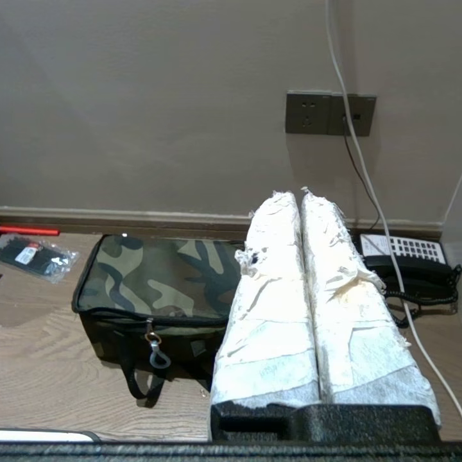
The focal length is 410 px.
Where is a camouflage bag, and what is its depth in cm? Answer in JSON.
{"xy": [154, 294], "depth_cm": 73.8}
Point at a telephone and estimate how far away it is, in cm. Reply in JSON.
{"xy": [430, 278], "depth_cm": 92.6}
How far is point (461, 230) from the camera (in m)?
0.91
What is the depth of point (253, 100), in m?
0.81
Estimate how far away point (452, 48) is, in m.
0.73
